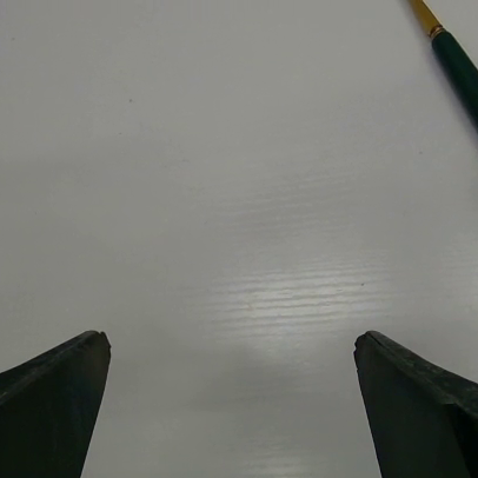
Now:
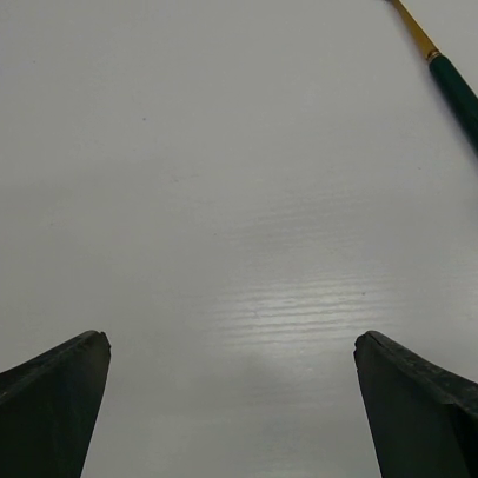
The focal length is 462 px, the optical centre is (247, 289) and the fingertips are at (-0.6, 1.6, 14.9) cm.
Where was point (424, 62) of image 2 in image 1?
[426, 38]
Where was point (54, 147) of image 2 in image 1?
[38, 130]
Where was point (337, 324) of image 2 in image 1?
[334, 316]
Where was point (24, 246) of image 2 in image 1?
[8, 234]
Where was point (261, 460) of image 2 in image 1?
[257, 456]
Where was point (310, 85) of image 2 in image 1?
[305, 64]
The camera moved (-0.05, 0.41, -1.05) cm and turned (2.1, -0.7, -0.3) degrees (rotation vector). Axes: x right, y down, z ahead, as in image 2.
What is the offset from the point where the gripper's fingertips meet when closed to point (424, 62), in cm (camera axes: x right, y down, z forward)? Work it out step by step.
Same point in image 1: (426, 38)
Lens distortion: small
Corrected for the turn = (426, 38) rotated by (-2.1, 0.7, 0.3) degrees = (430, 59)
Disparity in x = 430 - 424 = 6 px, too small to triangulate
Estimated depth ≈ 25.4 cm
Right of the camera ≈ 9.9 cm
Down from the camera ≈ -12.6 cm
Offset = (right, down, depth) - fingertips = (9.9, -12.6, 25.4) - (-0.6, 1.6, 14.9) = (10.5, -14.2, 10.5) cm
Between the fingers? no
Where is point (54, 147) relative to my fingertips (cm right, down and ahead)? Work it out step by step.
Same point in image 1: (38, 130)
Lens distortion: small
Corrected for the turn = (38, 130) rotated by (-2.1, 0.7, 0.3) degrees = (48, 148)
Disparity in x = 48 - 54 = -6 px, too small to triangulate
Estimated depth ≈ 30.0 cm
Right of the camera = (x - centre x) · depth / focal length = (54 - 247) · 30.0 / 462 = -12.5 cm
Down from the camera = (y - centre y) · depth / focal length = (147 - 289) · 30.0 / 462 = -9.2 cm
Offset = (right, down, depth) - fingertips = (-12.5, -9.2, 30.0) - (-0.6, 1.6, 14.9) = (-11.9, -10.8, 15.1) cm
Between the fingers? no
